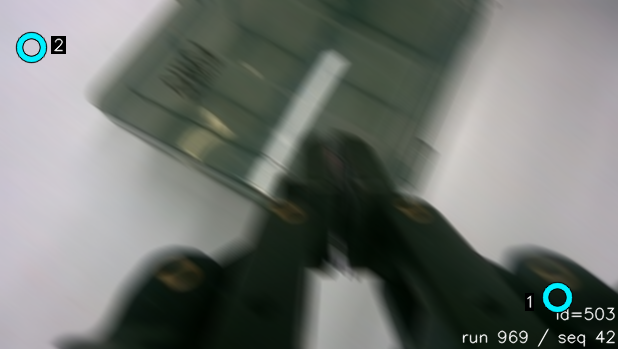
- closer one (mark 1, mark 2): mark 1
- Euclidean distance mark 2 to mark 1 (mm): 265
